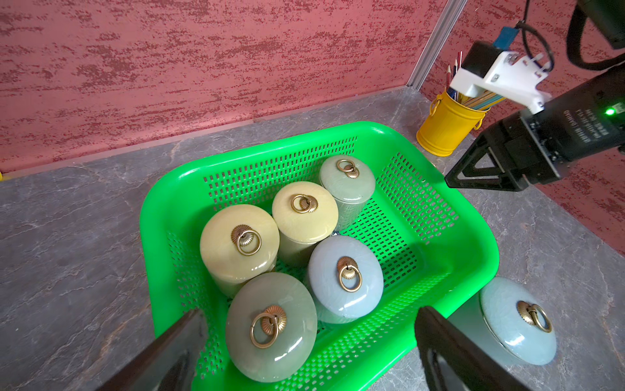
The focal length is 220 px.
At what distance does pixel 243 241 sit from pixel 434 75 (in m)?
0.75

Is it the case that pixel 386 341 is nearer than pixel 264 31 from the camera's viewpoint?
Yes

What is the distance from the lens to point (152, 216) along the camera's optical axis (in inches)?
8.67

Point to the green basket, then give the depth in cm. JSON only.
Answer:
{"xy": [474, 243], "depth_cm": 28.1}

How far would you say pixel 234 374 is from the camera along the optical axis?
207 mm

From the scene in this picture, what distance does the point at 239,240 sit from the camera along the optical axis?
21.8 cm

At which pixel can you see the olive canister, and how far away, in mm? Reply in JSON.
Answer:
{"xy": [270, 328], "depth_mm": 183}

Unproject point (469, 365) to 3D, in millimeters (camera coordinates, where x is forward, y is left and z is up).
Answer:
(64, -47, -47)

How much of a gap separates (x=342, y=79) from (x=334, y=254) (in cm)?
48.8

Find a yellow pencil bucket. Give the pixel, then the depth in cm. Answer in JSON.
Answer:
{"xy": [446, 129], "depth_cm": 47.2}

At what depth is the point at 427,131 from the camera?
1.664ft

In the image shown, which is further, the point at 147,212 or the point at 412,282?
the point at 412,282

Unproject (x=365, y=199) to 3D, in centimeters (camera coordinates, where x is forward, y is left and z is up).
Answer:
(30.0, -7.5, -0.7)

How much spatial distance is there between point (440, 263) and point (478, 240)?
0.212 ft

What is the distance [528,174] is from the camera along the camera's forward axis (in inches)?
8.50

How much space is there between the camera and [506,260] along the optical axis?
38.1cm

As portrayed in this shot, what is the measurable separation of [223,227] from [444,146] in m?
0.50

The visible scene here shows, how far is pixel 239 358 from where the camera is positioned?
0.18 meters

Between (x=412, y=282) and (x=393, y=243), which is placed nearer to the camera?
(x=412, y=282)

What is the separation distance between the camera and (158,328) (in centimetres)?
17.1
